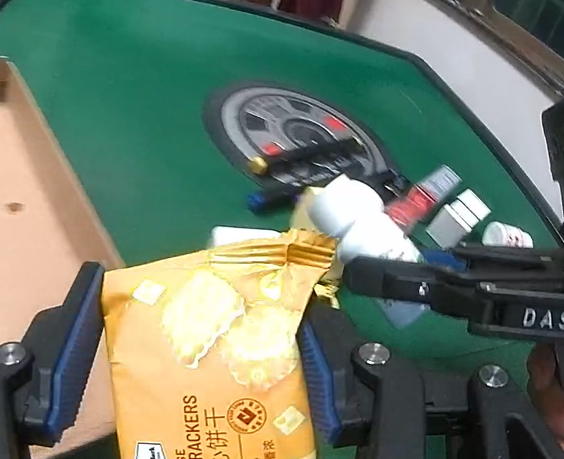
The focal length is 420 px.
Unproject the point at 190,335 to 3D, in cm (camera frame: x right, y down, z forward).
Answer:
(-1.9, 2.4, 8.9)

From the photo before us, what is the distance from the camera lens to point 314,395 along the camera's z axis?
0.09 m

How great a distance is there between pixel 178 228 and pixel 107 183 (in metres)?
0.06

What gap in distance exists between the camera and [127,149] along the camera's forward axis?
1.055ft

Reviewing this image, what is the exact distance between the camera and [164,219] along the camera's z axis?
28.9 cm

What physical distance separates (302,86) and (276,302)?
1.605ft

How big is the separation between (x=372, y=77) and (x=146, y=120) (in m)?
0.46

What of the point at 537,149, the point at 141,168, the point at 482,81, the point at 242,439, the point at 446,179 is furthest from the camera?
the point at 482,81

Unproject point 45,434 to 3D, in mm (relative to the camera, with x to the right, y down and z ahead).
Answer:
(-39, 39, 60)

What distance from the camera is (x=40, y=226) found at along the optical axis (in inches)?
9.18

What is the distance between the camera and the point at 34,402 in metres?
0.06

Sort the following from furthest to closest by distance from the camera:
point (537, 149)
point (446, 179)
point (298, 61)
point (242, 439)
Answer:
1. point (537, 149)
2. point (298, 61)
3. point (446, 179)
4. point (242, 439)

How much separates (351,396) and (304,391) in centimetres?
1.6

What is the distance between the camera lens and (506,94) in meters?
1.42

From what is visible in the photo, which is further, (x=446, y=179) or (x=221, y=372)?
(x=446, y=179)

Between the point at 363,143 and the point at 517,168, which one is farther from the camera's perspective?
the point at 517,168

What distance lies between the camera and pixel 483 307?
0.475 feet

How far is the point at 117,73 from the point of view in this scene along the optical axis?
39.6cm

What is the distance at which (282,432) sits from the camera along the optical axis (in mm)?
86

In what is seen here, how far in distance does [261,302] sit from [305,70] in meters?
0.55

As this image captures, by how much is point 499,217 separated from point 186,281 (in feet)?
1.71

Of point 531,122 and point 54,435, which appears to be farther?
point 531,122

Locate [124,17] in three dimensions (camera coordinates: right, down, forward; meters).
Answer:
(-0.215, -0.299, 0.507)
